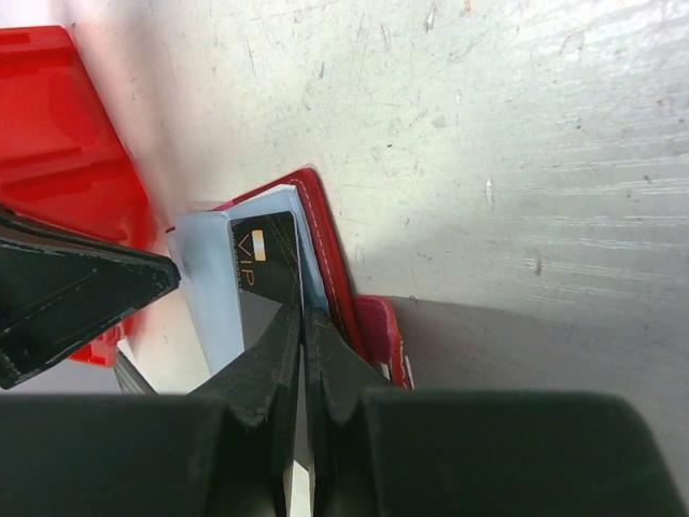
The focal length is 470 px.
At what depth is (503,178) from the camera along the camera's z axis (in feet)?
0.302

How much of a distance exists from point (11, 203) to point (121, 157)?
6.8 centimetres

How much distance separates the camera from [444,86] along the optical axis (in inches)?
3.75

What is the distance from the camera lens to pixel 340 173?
130 mm

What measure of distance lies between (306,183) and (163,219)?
0.549ft

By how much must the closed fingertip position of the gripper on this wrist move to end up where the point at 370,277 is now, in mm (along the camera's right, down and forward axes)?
(21, -13, -14)

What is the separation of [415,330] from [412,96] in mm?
60

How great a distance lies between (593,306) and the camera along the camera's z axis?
0.087 metres

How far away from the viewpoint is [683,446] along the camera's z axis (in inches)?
3.26

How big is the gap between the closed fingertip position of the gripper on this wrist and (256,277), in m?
0.035

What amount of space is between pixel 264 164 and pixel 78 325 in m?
0.126

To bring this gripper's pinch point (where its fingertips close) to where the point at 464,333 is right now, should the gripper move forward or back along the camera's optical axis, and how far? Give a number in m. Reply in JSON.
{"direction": "back", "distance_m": 0.035}

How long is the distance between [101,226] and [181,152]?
0.273 feet

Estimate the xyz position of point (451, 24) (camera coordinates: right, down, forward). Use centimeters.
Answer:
(2.0, -4.4, 8.9)

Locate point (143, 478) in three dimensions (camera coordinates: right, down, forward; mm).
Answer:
(-13, 14, 29)

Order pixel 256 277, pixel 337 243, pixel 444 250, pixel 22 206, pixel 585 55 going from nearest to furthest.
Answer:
pixel 585 55
pixel 444 250
pixel 337 243
pixel 256 277
pixel 22 206

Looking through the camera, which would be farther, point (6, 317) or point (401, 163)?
point (6, 317)

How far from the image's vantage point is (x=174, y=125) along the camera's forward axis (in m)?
0.211

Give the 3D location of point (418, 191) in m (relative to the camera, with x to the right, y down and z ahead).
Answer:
(0.017, -0.016, 0.110)

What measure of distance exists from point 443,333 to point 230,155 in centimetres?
10.8

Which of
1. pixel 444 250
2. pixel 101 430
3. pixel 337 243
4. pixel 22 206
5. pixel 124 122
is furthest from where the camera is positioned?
pixel 124 122

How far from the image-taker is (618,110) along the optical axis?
73mm

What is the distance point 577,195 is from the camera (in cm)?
8.2

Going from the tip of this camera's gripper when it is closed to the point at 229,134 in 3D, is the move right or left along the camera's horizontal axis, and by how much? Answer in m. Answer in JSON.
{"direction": "left", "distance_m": 0.029}

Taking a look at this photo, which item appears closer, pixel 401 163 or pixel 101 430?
pixel 101 430

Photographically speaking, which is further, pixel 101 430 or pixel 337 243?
pixel 337 243

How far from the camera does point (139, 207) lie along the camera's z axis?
28.4cm
